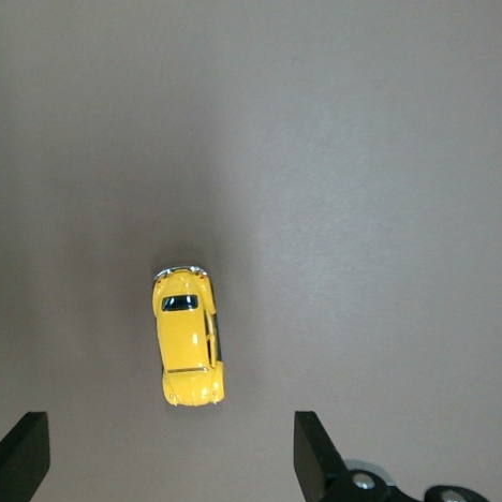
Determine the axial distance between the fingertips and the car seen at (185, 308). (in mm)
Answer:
about 130 millimetres
